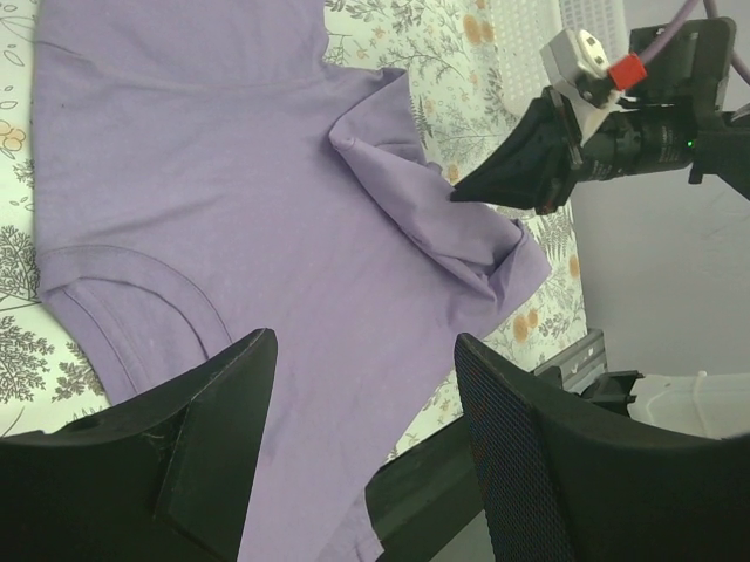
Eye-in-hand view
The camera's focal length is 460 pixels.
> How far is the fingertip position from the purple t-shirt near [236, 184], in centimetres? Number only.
24.0
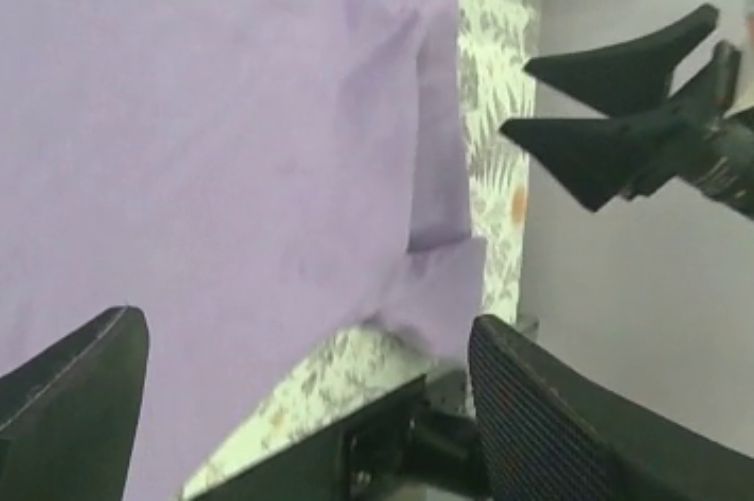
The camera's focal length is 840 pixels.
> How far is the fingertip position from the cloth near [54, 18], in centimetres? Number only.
23.5
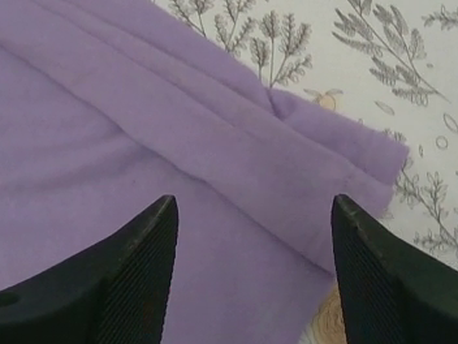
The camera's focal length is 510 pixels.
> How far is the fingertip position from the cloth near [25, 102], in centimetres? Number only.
18.2
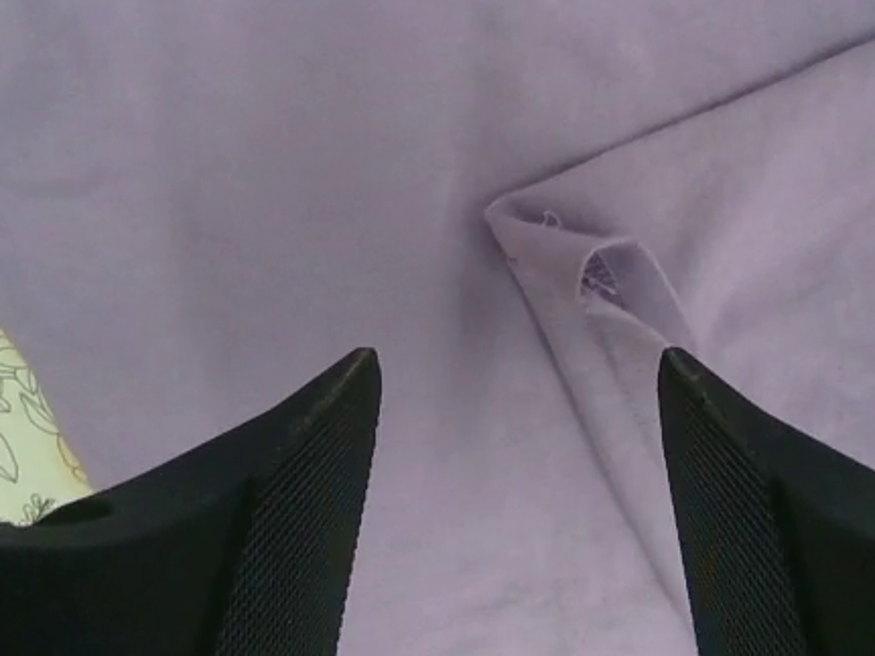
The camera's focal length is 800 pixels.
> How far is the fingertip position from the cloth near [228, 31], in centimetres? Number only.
10.9
